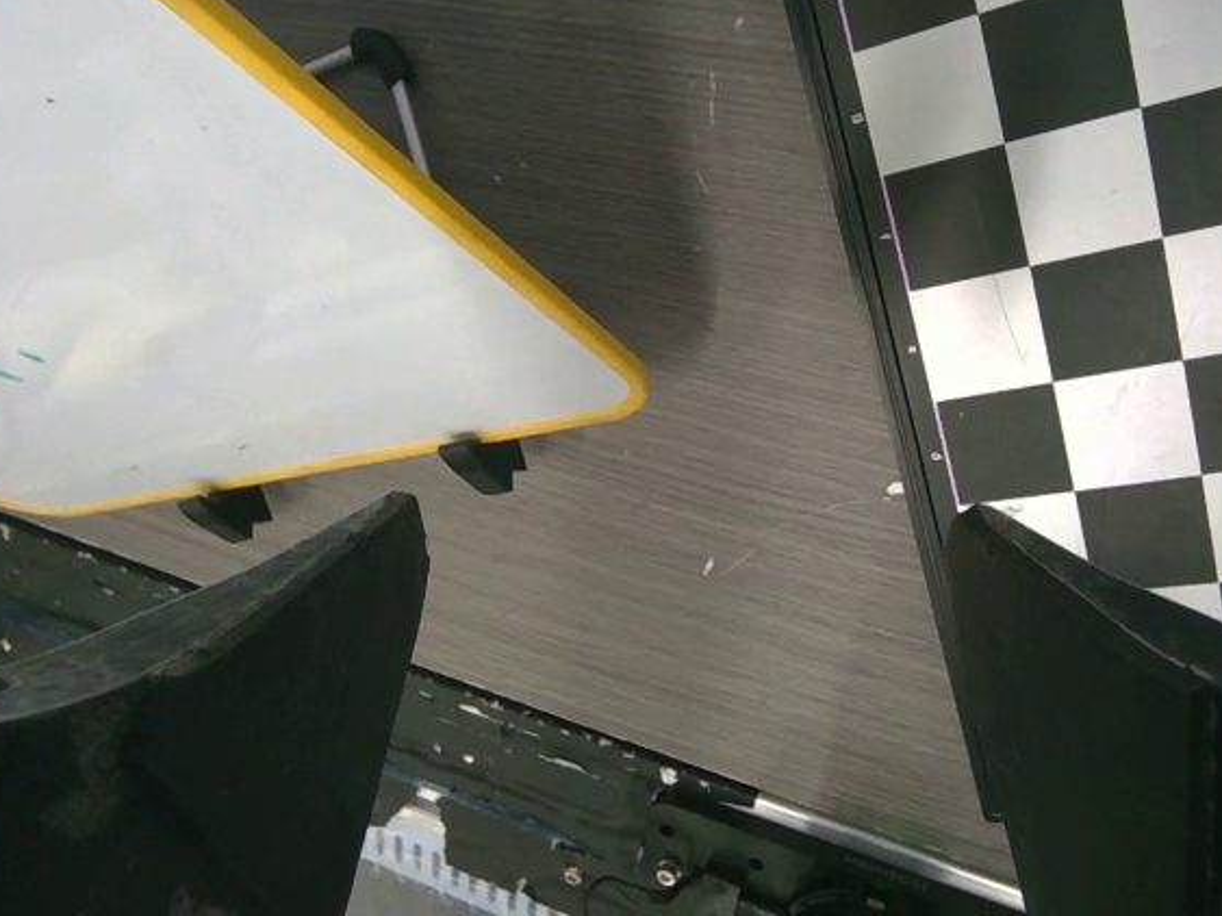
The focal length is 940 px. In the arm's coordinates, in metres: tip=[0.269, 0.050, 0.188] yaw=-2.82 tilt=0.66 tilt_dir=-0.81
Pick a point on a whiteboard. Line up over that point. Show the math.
Whiteboard: at (155, 298)
Going straight down, the gripper lands at: (858, 317)
Error right in the image ~ -0.178 m
Error up in the image ~ 0.016 m
Image right, in the arm's axes = (cos(yaw), sin(yaw)) = (cos(-2.82), sin(-2.82)) = (-0.949, -0.316)
Image up, in the arm's axes = (-sin(yaw), cos(yaw)) = (0.316, -0.949)
Move = error right * image right + error up * image up = -0.178 * (-0.949, -0.316) + 0.016 * (0.316, -0.949) = (0.174, 0.041) m
Goal = tip + move = (0.269, 0.050) + (0.174, 0.041) = (0.443, 0.091) m
Distance to move = sqrt(0.174**2 + 0.041**2) = 0.179 m
Lined up to begin with (within 0.02 m)? 0.179 >= 0.02, so no
